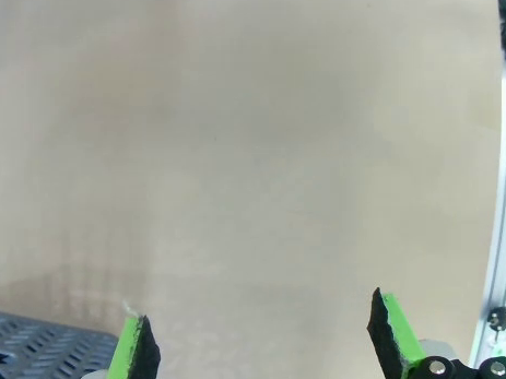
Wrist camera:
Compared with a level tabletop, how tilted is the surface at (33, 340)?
86°.
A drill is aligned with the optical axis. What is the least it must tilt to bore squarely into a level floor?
6°.
